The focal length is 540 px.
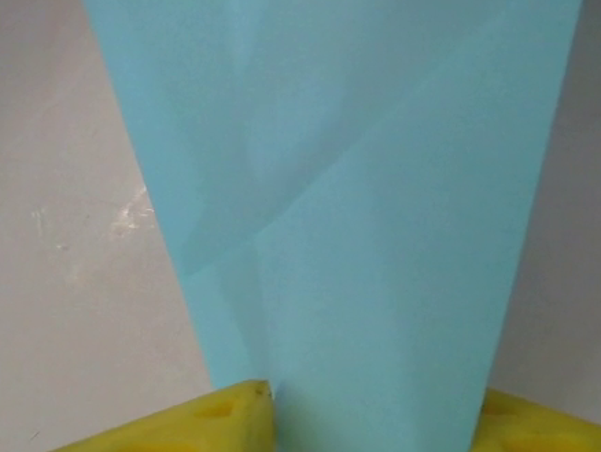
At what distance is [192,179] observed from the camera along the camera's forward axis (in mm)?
124

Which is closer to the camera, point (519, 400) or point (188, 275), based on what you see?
point (519, 400)

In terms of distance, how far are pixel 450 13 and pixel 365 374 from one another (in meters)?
0.070

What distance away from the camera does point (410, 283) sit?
0.276ft

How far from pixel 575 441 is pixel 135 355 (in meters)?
0.095

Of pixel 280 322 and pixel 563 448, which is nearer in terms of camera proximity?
pixel 563 448

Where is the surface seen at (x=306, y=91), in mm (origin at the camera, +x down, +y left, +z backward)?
(-28, -1, -113)

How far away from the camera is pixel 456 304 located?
79mm

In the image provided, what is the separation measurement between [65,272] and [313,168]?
0.223ft

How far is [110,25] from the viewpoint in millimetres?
135

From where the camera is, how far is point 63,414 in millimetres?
133

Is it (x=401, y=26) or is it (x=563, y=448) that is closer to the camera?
(x=563, y=448)

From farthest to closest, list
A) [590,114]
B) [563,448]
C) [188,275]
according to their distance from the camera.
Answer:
[188,275], [590,114], [563,448]

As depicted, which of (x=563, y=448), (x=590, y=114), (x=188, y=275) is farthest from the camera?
(x=188, y=275)

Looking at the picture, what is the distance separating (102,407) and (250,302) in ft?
0.150

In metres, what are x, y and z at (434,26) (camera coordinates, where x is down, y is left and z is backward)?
(-0.039, -0.027, -0.104)

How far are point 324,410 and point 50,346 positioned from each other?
0.079m

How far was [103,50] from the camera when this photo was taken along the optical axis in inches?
5.33

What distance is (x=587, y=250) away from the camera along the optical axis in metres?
0.100

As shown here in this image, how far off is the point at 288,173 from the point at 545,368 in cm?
6.4

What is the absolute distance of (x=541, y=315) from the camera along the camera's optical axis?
10.2 cm

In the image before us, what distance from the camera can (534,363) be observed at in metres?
0.102

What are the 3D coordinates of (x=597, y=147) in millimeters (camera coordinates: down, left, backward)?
(-15, -58, -100)
